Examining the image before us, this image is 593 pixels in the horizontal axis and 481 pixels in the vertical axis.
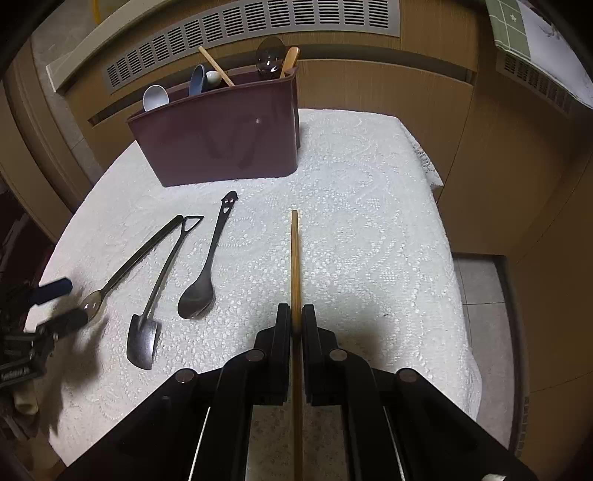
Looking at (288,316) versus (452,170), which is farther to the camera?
(452,170)

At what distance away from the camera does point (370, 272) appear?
161 millimetres

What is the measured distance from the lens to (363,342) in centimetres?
13.3

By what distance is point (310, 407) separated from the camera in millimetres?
112

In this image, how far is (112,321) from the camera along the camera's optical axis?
0.497 ft

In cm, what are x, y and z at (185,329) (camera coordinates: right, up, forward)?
(-8.1, -5.8, 14.7)

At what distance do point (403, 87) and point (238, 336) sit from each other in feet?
1.385

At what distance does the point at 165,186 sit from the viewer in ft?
0.823

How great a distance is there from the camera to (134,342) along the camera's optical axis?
0.138 m

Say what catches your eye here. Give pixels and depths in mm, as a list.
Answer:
- wooden stick [294,259]: 169 mm

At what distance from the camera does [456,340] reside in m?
0.122

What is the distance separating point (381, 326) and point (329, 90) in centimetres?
36.9

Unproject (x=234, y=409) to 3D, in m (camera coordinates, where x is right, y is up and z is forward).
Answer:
(-0.017, -0.046, 0.052)

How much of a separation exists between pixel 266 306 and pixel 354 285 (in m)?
0.063

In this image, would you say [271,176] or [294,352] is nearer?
[294,352]

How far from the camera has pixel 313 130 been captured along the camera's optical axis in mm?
293

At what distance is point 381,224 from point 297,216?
7.3 centimetres

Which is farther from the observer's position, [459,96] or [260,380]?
[459,96]
